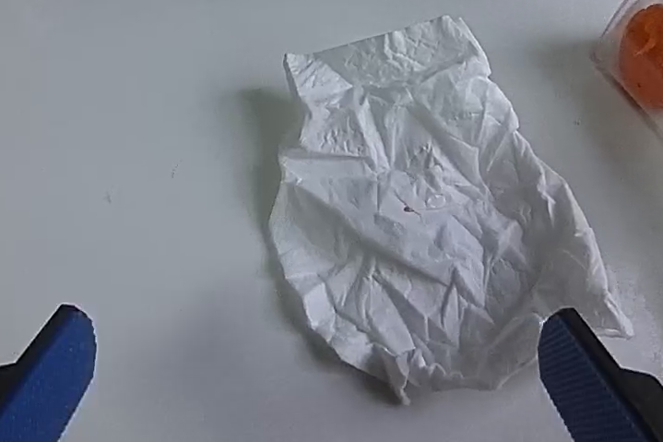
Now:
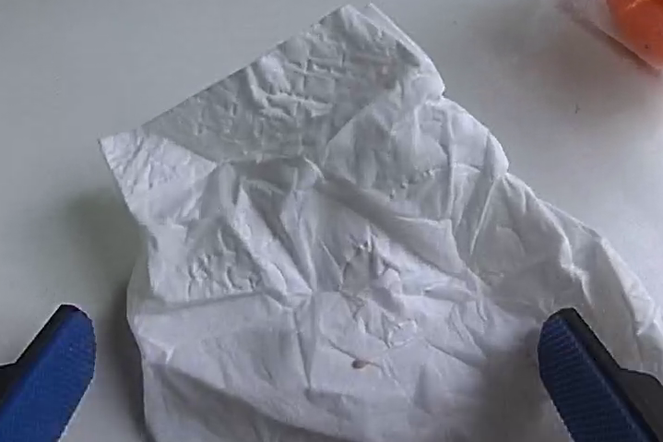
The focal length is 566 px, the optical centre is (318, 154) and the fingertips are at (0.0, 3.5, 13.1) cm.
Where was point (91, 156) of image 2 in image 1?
[269, 65]
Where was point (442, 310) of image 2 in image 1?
[462, 199]
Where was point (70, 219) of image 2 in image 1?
[243, 102]
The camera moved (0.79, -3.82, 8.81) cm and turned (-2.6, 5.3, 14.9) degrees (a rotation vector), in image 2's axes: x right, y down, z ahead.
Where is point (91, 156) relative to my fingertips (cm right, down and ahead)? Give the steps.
In image 1: (269, 65)
Lens distortion: too large to triangulate
Depth: about 14.8 cm
Right of the camera: about -6.3 cm
Down from the camera: about 0.0 cm
From the fingertips = (right, down, depth) - fingertips = (-6.3, 0.0, 14.8) - (0.0, 3.5, 13.1) = (-6.3, -3.5, 1.7) cm
If I closed now, would that point be between the fingertips? no
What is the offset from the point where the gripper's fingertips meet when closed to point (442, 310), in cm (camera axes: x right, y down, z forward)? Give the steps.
In image 1: (462, 199)
Lens distortion: small
Without the rotation = (462, 199) rotated by (2.6, -5.3, -14.9) degrees = (411, 142)
Disparity in y = 142 - 310 = -168 px
Pixels from centre = 142 - 154 = -12 px
Depth = (focal length * move down - pixels from centre * move ahead) / disparity = (566 * (-3.82) - (-12) * 8.81) / (-168) = (-2162.12 - (-105.72)) / (-168) = -2056.4 / (-168) = 12.2 cm
Right of the camera: about 2.8 cm
Down from the camera: about 3.5 cm
From the fingertips = (right, down, depth) - fingertips = (2.8, 3.5, 12.2) - (0.0, 3.5, 13.1) = (2.8, 0.0, -0.9) cm
If I closed now, would that point be between the fingertips? maybe
